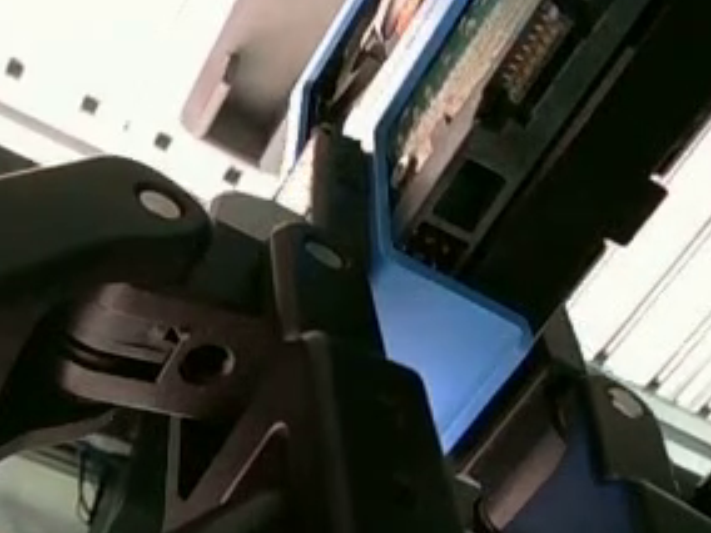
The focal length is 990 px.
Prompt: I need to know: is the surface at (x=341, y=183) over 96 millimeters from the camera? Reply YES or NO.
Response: YES

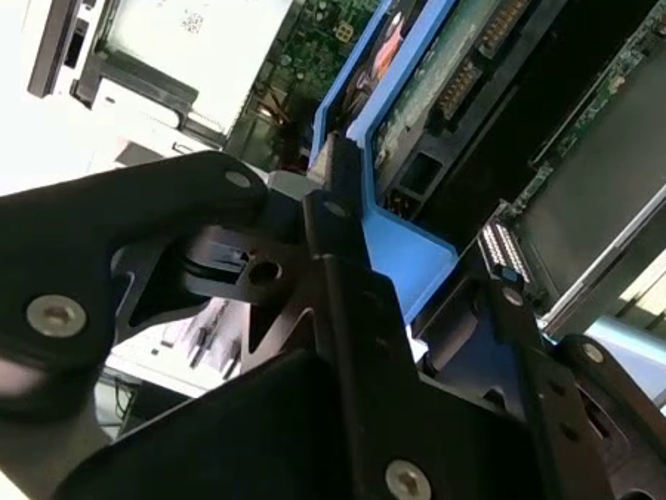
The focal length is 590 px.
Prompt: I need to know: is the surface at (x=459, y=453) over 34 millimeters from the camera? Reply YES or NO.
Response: YES

